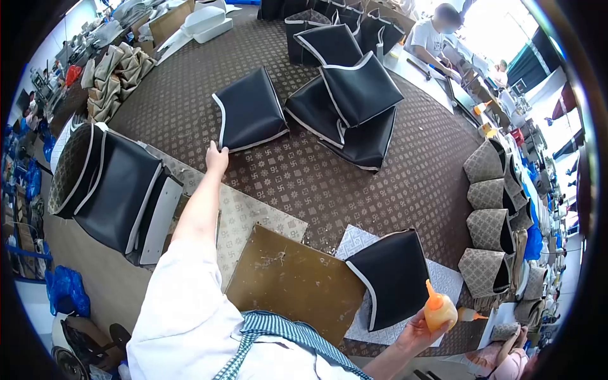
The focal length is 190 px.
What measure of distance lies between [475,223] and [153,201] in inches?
48.54

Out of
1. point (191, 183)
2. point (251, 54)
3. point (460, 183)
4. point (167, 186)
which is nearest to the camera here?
point (167, 186)

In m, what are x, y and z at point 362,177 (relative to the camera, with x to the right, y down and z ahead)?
(0.229, -0.044, 0.654)

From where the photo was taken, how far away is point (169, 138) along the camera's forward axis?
635 mm

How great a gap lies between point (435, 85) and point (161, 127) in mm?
1569

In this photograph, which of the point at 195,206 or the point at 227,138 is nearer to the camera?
the point at 195,206

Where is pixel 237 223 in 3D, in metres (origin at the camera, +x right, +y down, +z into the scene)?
(-0.181, 0.103, 0.564)

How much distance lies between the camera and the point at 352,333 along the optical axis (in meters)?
0.488

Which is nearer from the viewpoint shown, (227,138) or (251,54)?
(227,138)

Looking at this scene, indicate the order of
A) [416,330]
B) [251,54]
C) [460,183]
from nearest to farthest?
[416,330]
[460,183]
[251,54]

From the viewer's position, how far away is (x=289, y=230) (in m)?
0.576

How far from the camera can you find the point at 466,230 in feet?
2.115

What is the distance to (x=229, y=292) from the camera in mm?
488

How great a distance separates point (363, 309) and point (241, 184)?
57.2 centimetres

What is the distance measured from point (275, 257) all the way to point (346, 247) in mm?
224

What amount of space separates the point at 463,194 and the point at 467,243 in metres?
0.246

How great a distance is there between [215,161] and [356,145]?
0.455 metres

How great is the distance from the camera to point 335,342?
0.468 m

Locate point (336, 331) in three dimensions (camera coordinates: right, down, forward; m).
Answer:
(0.125, 0.445, 0.479)

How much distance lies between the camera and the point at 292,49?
30.33 inches

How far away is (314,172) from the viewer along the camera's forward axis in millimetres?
641

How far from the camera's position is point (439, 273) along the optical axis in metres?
0.573
